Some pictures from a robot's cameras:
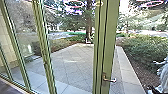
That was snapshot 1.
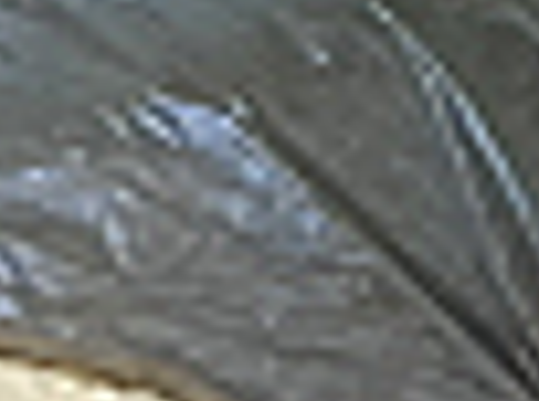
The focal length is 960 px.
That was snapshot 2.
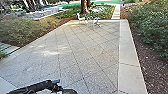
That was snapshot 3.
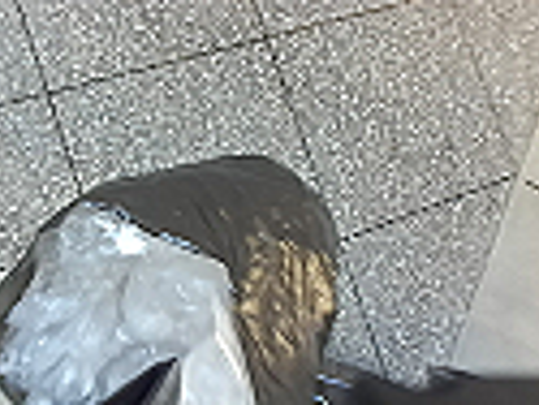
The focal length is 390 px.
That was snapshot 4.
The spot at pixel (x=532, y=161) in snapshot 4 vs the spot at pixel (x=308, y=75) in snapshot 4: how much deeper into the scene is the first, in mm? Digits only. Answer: 163
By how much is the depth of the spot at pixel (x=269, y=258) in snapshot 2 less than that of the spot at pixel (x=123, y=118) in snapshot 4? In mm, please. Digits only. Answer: 749
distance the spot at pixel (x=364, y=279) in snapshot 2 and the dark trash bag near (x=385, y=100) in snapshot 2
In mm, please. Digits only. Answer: 33
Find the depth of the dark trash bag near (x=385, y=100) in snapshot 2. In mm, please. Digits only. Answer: 157
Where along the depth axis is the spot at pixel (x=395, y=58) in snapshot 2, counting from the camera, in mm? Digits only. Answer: 162
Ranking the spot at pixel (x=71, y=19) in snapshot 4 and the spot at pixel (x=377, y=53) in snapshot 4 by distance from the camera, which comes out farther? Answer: spot at pixel (x=377, y=53) in snapshot 4
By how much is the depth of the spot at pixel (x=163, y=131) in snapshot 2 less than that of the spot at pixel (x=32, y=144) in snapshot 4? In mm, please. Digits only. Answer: 673
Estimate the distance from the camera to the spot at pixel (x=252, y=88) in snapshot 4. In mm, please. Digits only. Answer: 991
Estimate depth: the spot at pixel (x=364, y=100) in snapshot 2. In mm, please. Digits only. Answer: 156
